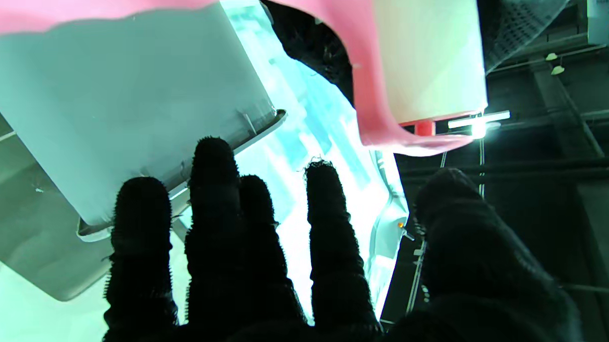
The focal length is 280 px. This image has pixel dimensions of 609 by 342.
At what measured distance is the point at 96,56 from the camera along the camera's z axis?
16.0 cm

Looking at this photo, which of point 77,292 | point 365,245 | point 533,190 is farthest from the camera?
point 533,190

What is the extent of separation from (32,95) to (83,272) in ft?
1.02

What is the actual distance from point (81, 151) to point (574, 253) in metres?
3.23

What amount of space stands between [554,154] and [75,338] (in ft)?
12.92

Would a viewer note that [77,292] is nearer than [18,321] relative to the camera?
No

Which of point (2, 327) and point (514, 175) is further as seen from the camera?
point (514, 175)

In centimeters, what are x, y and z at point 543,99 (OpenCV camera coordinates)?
(287.3, -85.8, 342.0)

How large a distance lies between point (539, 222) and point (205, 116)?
129.05 inches

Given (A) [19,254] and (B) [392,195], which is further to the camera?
(B) [392,195]

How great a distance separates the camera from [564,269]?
225.0cm

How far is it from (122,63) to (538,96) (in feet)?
14.86

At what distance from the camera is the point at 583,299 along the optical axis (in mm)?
2056

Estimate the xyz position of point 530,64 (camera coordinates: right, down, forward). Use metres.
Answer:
(3.075, -1.459, 3.872)

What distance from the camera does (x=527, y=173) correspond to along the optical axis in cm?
286.7

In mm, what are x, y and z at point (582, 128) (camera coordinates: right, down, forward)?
(2938, -446, 3003)

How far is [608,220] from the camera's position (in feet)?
7.68

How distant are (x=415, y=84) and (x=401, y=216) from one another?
131.0 cm

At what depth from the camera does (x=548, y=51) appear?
3844 millimetres

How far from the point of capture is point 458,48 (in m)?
0.09

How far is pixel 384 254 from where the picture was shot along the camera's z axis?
1150mm

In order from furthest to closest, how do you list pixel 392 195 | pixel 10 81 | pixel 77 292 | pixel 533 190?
1. pixel 533 190
2. pixel 392 195
3. pixel 77 292
4. pixel 10 81

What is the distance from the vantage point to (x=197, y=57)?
0.20 meters
